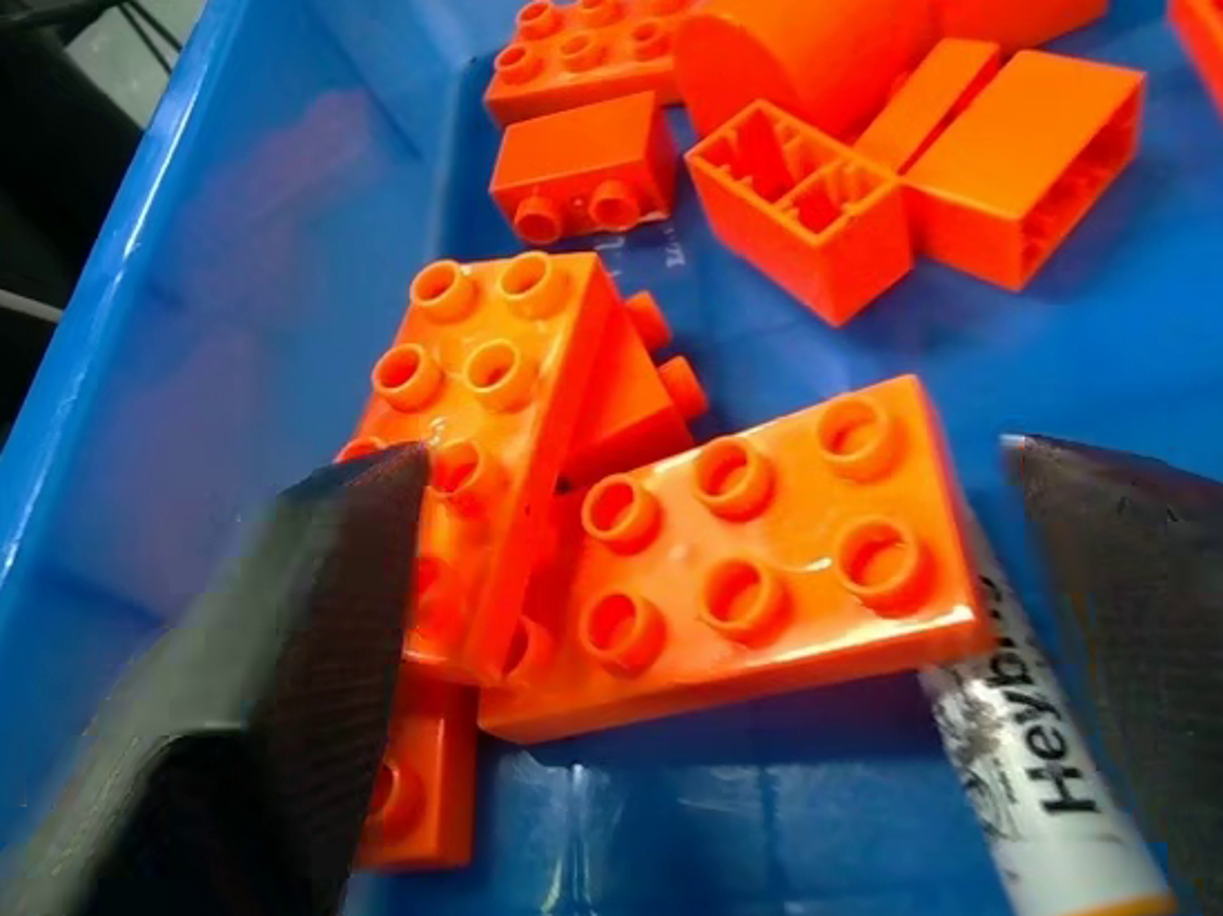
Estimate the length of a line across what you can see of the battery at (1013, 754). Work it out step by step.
Physical span ≈ 1.3 cm
Edges: (961, 782), (1071, 723)
Span in pixels = √((1071 - 961)² + (782 - 723)²) = 125 px
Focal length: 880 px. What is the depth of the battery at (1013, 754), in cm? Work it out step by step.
Distance = focal length × physical span / span in pixels = 880 × 1.3 / 125 = 9.2 cm
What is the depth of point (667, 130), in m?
0.169
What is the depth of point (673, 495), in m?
0.112
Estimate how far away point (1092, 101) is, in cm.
12.7
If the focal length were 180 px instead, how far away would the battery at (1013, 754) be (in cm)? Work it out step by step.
Distance = focal length × physical span / span in pixels = 180 × 1.3 / 125 = 1.9 cm
